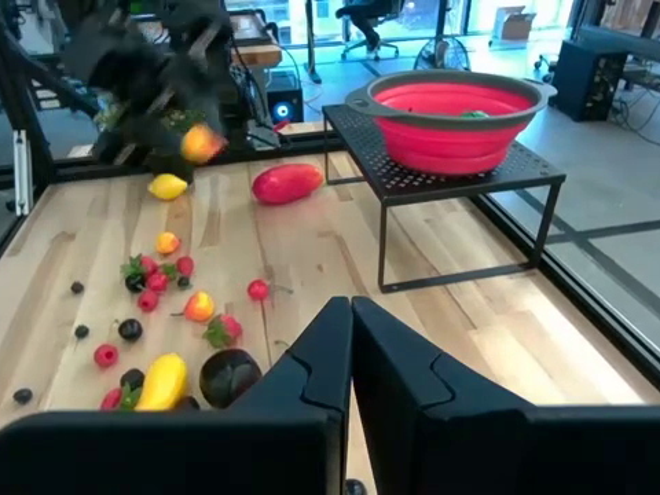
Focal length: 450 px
Q: Can you tell how far the yellow fruit @ (165, 186) is from the camera?
A: Looks like 0.738 meters.
Q: Give the depth of the point at (556, 87) relative to the camera.
A: About 3.349 meters from the camera.
Q: distance camera the point at (219, 404)
A: Its depth is about 0.391 meters.
Q: What's nearer the camera in this picture, the point at (296, 112) or the point at (435, 263)?
A: It's the point at (435, 263).
Q: Quick one: depth of the point at (384, 219)?
A: Maybe 0.492 meters.
Q: Need the farther of the point at (469, 344) and the point at (623, 160) from the camera.
A: That's the point at (623, 160).
Q: So how far is the yellow fruit @ (165, 186) from the point at (469, 344)?
A: Just about 0.536 meters.
